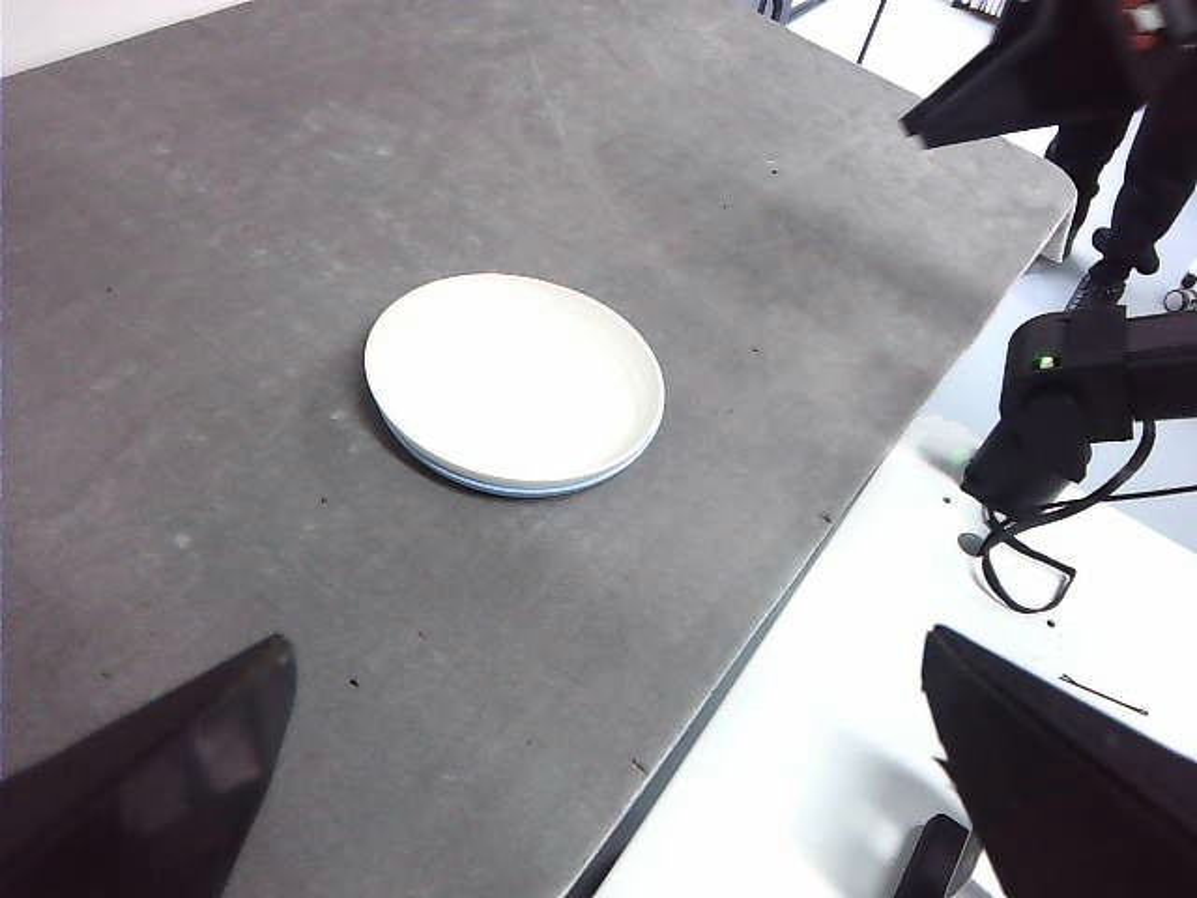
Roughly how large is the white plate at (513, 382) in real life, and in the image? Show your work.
True size ≈ 20.0 cm
Edges: (369, 384), (663, 384)
Size in pixels = 663 - 369 = 294 px
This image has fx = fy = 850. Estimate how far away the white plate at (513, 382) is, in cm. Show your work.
Depth = focal length · true size / size in pixels = 850 · 20.0 / 294 = 57.8 cm
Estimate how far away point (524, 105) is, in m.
0.84
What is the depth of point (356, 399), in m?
0.58
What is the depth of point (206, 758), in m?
0.10
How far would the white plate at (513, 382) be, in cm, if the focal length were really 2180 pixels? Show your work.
Depth = focal length · true size / size in pixels = 2180 · 20.0 / 294 = 148.3 cm
